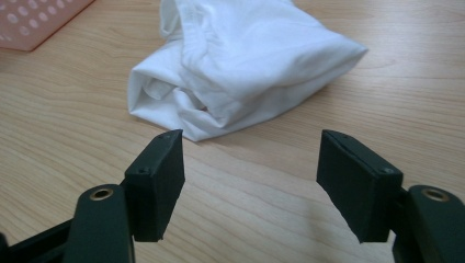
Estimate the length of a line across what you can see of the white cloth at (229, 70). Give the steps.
Actual span: about 15.6 cm
Edge pixels: (132, 70), (348, 70)
Apparent span = 348 - 132 = 216 px
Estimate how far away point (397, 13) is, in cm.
20.8
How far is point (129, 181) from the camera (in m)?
0.069
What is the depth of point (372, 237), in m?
0.073
